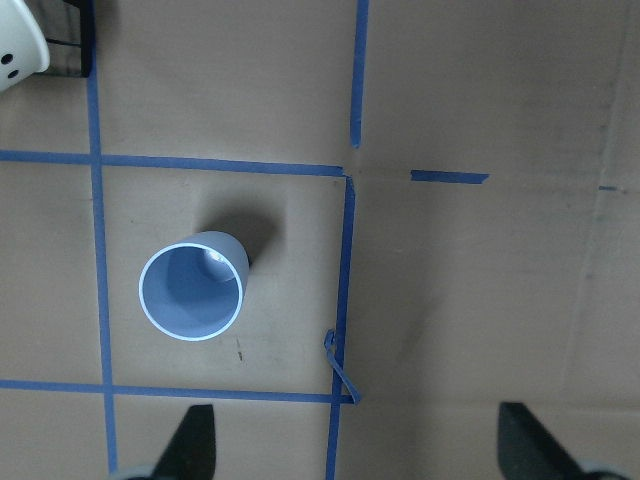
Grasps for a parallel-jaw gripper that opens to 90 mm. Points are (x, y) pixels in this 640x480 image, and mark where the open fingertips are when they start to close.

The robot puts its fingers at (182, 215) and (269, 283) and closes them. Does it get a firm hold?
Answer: No

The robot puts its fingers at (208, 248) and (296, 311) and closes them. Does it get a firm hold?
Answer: No

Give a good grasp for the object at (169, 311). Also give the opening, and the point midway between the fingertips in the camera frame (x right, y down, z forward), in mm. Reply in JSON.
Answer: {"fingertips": [[154, 249], [242, 315]], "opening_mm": 90, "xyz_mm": [-104, 36, 383]}

